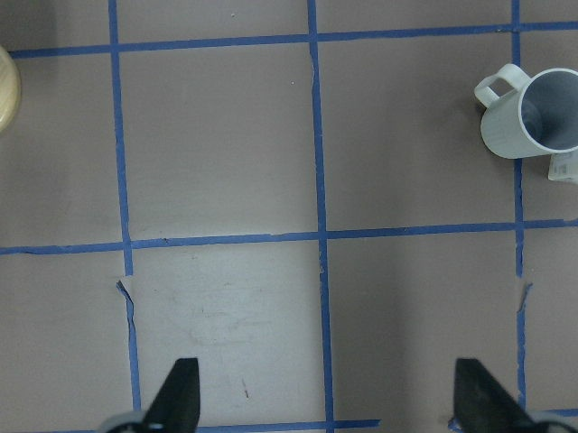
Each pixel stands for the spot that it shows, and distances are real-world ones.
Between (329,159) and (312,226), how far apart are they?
85mm

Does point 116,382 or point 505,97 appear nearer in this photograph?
point 505,97

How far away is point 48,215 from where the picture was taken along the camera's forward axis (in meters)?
0.515

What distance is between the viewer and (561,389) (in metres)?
0.519

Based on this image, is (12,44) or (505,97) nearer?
(505,97)

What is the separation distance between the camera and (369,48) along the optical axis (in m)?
0.503

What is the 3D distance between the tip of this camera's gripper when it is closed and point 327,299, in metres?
0.361

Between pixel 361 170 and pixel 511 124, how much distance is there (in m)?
0.166

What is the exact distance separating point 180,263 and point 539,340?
45.4 centimetres

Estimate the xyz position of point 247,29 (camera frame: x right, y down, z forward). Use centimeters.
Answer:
(-5.3, -22.8, 50.4)

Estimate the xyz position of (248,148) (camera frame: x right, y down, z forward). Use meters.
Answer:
(-0.052, -0.085, 0.510)

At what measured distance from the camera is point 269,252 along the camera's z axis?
515 mm

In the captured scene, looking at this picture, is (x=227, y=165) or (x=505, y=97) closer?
(x=505, y=97)

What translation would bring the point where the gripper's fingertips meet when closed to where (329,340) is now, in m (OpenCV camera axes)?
(0.034, 0.094, 0.359)

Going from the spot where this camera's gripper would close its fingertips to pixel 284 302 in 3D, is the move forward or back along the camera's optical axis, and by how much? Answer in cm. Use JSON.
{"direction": "forward", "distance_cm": 35.8}

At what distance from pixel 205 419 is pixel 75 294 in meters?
0.225

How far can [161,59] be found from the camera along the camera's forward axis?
0.506 m

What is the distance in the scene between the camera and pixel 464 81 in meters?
0.504

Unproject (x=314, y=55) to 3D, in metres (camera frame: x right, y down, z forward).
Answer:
(0.028, -0.196, 0.504)

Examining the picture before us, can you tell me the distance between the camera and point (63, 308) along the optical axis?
52.0 centimetres

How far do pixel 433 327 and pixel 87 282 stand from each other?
433 mm

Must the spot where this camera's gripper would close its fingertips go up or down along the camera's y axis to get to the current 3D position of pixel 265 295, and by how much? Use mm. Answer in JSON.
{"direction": "down", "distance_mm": 38}

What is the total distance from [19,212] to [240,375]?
340 mm

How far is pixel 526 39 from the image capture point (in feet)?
1.645

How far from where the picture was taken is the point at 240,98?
19.97 inches
